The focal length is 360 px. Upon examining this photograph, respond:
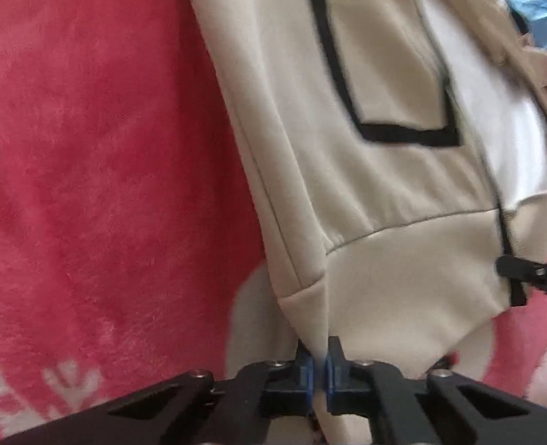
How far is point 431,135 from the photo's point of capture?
254 millimetres

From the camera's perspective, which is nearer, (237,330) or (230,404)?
(230,404)

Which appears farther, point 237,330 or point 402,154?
point 402,154

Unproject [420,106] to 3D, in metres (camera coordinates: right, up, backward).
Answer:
(0.110, 0.093, -0.253)

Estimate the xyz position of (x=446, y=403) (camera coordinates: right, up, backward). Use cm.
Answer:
(4.1, -4.3, -7.1)

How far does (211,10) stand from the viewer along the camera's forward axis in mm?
139

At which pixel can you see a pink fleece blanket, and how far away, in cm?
(63, 151), 12.9 cm

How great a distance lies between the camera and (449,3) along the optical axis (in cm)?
36.4

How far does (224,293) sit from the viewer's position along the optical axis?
15.9 centimetres

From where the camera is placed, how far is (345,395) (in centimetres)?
9.1

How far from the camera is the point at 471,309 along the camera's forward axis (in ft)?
0.79

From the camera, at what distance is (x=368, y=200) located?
20.7 centimetres

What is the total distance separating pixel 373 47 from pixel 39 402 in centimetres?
28.6

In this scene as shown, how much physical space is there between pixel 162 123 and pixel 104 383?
113 mm

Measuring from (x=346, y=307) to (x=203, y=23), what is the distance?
0.508ft

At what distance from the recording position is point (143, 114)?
15.1 cm

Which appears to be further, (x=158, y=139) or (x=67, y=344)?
(x=158, y=139)

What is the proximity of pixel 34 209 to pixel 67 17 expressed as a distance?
0.312 feet
